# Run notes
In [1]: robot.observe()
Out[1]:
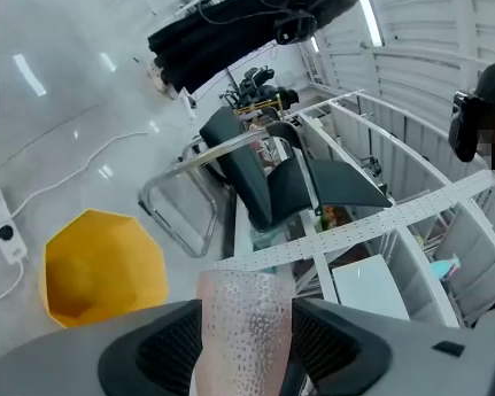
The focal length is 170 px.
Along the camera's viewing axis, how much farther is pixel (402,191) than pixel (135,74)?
Around 32.5 cm.
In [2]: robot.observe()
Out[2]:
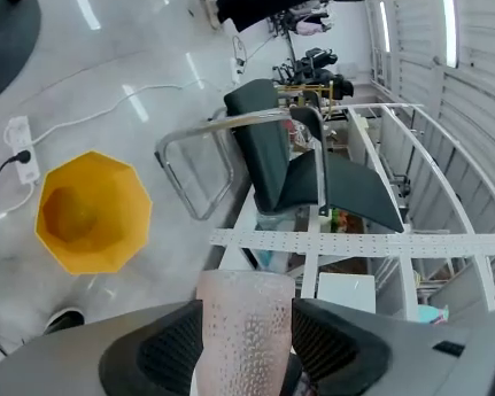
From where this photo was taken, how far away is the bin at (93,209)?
Around 42.6 cm.
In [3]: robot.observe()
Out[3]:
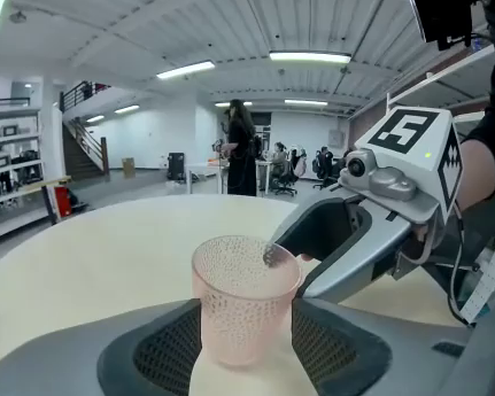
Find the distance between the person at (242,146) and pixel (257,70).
Around 296.4 cm.
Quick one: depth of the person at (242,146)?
Around 198.2 cm.
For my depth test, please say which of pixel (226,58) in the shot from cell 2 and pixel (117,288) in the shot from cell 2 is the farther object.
Pixel (226,58) in the shot from cell 2.
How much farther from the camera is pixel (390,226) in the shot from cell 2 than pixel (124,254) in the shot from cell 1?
22.1 cm.
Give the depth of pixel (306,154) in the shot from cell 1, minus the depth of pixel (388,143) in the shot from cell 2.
-121.1 cm.
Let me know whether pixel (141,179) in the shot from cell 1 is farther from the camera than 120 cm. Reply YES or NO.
NO.
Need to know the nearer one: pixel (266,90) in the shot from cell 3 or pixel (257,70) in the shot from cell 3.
Pixel (257,70) in the shot from cell 3.
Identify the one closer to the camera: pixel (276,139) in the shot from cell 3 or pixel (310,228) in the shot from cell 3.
Pixel (310,228) in the shot from cell 3.
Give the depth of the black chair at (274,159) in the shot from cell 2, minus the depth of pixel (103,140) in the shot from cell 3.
-407.7 cm.
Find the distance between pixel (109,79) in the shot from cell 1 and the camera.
Around 65.3 cm.
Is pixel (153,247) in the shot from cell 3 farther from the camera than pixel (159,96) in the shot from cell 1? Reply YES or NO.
NO.
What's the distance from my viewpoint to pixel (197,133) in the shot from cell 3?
Around 520.6 cm.
